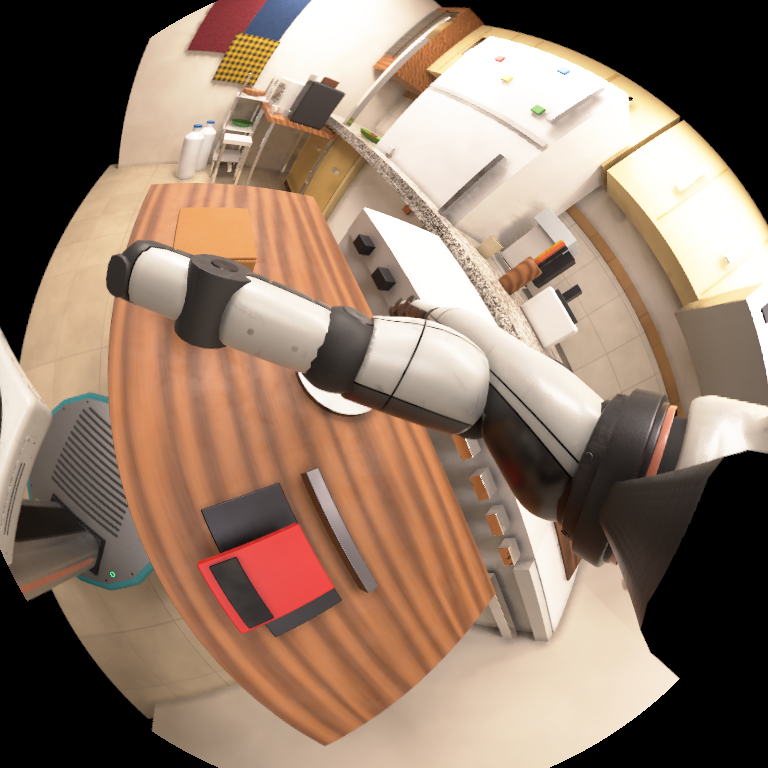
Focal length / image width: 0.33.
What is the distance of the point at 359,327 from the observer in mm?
79

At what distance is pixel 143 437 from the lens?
200 mm

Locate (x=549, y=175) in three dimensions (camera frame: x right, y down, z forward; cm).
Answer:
(73.9, -93.0, 67.1)

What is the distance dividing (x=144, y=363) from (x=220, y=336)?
12.36 inches

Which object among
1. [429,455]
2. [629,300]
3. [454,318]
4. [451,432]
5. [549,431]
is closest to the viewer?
[549,431]

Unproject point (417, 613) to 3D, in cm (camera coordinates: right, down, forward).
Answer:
(5.6, 38.6, 29.6)

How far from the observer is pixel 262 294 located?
0.213ft

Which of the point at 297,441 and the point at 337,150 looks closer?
the point at 297,441

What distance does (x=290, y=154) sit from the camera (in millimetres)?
1725

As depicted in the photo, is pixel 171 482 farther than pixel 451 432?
Yes

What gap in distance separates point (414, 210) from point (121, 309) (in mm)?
1082

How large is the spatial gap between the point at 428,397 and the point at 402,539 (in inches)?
14.23

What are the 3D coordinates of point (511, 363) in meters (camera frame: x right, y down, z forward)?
(0.049, -0.008, 0.089)

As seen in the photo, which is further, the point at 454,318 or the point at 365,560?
the point at 365,560

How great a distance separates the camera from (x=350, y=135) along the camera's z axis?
1058 mm

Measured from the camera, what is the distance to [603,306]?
100.7 centimetres

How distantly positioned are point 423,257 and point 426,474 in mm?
584

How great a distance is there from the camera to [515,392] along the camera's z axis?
0.081 meters

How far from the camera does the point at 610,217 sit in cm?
80.9

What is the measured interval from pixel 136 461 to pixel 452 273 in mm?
889

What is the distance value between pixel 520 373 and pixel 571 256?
1283mm

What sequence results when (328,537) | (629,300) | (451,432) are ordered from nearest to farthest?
(451,432)
(328,537)
(629,300)

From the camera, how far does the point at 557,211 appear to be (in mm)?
958
